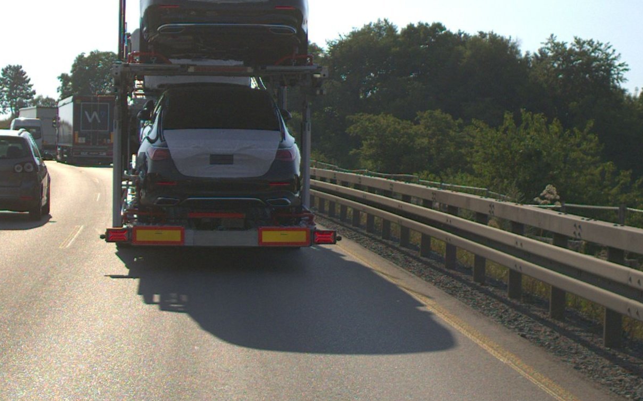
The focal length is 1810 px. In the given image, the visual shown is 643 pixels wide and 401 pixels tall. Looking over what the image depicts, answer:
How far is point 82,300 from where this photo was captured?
16.2m

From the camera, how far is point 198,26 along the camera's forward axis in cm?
1915

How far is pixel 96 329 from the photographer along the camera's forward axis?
1388 centimetres

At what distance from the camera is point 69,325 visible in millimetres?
14249

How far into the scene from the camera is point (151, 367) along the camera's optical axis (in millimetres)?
11611

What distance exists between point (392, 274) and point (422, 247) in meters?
5.19

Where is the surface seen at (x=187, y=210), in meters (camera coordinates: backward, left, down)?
(-21.49, 1.59, 0.11)

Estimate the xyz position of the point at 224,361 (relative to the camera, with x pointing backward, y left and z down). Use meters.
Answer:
(-12.15, 0.65, 1.07)

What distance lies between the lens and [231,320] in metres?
14.8

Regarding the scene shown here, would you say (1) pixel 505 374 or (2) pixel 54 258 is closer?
(1) pixel 505 374

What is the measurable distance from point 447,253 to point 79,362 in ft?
40.5

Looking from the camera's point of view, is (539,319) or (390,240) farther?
(390,240)

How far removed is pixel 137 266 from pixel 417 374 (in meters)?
8.30

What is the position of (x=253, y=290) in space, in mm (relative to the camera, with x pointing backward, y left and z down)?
(-17523, 658, 865)

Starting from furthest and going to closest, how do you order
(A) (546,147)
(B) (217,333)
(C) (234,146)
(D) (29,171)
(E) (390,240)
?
(A) (546,147)
(D) (29,171)
(E) (390,240)
(C) (234,146)
(B) (217,333)

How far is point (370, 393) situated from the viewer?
1078cm

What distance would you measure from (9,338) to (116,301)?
3.16 metres

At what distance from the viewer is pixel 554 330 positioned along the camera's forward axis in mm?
14468

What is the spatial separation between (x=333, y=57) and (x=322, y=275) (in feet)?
7.73

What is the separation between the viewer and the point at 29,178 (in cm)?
3008

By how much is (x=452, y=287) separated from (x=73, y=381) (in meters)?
8.00

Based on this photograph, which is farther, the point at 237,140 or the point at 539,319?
the point at 237,140

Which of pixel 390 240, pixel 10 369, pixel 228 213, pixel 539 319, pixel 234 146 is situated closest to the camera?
pixel 10 369
